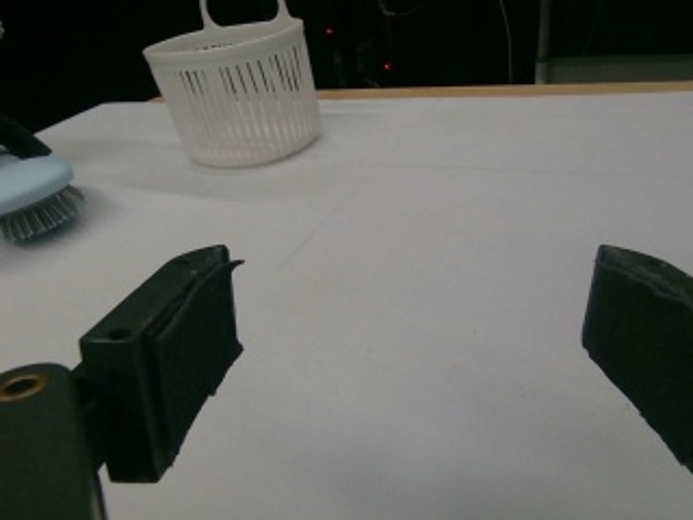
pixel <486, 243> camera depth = 24.7 cm
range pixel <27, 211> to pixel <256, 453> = 27.4 cm
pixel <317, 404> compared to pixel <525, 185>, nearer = Pixel <317, 404>
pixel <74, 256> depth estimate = 31.9 cm
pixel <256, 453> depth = 17.0 cm
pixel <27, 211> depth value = 33.8 cm
